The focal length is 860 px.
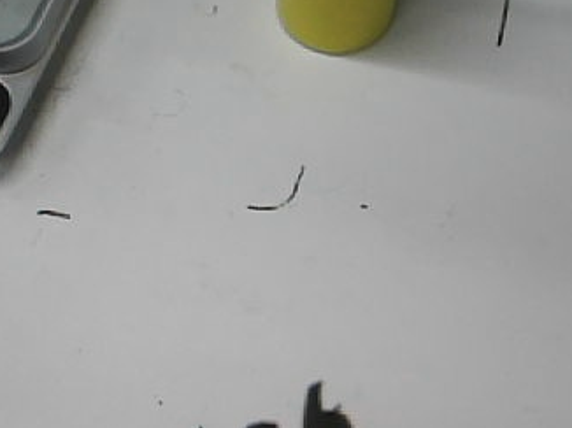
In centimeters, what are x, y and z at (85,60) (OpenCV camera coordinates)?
(-10.5, -8.0, 45.6)

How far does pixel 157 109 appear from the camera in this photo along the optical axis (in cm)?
44.2

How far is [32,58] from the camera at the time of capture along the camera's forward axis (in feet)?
1.392

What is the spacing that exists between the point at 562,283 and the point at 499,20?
0.161 m

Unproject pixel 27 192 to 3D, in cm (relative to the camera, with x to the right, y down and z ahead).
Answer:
(-12.4, -1.0, 41.5)

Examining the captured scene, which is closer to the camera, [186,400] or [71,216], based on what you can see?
[186,400]

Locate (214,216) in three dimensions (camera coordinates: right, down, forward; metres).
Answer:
(-0.034, 0.001, 0.414)

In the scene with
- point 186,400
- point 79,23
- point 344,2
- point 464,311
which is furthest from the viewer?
point 79,23

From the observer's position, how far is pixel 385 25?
0.467 m

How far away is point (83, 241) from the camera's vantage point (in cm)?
40.3

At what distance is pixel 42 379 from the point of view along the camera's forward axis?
369 millimetres

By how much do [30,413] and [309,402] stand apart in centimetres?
11.8

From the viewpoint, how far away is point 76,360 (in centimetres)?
37.4

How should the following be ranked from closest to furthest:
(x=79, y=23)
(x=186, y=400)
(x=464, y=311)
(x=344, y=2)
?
(x=186, y=400)
(x=464, y=311)
(x=344, y=2)
(x=79, y=23)

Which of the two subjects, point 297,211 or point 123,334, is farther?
point 297,211

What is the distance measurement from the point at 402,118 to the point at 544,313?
0.123 m

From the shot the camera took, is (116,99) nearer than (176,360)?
No

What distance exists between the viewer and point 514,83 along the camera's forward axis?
46.2 cm

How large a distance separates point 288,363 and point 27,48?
19.5 cm

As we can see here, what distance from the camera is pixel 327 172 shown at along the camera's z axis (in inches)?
16.88

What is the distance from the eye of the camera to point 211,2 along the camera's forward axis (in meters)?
0.480

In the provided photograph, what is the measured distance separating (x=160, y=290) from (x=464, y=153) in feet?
0.550
